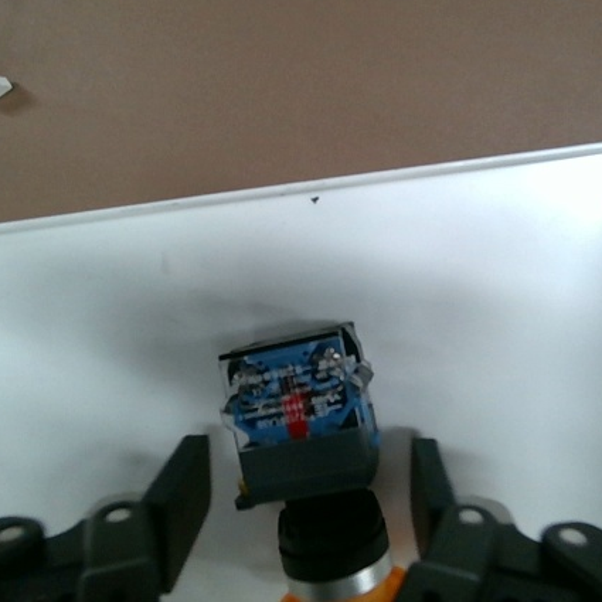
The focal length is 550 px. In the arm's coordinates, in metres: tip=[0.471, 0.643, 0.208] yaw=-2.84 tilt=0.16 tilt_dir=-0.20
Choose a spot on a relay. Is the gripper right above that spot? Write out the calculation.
Relay: pixel (296, 408)
Spot straight below the gripper: (313, 463)
Error right in the picture ≈ -0.001 m
Error up in the picture ≈ 0.021 m
Picture right, in the arm's axes = (cos(yaw), sin(yaw)) = (cos(-2.84), sin(-2.84)) = (-0.955, -0.297)
Picture up, in the arm's axes = (-sin(yaw), cos(yaw)) = (0.297, -0.955)
Move = error right * picture right + error up * picture up = -0.001 * (-0.955, -0.297) + 0.021 * (0.297, -0.955) = (0.007, -0.020) m
Goal = tip + move = (0.471, 0.643) + (0.007, -0.020) = (0.478, 0.623) m
Distance to move = sqrt(0.007^2 + (-0.020)^2) = 0.021 m
Lined up (within 0.02 m)? 0.021 >= 0.02, so no
